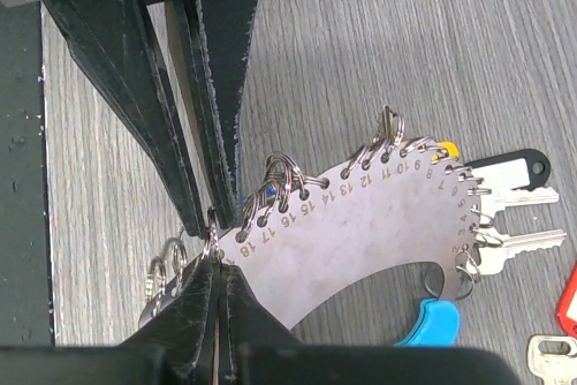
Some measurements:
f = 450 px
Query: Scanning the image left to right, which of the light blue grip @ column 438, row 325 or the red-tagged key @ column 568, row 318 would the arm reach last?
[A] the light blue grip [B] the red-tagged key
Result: B
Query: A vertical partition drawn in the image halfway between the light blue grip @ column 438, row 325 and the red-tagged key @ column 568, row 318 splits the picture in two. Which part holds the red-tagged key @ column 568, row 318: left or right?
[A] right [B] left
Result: A
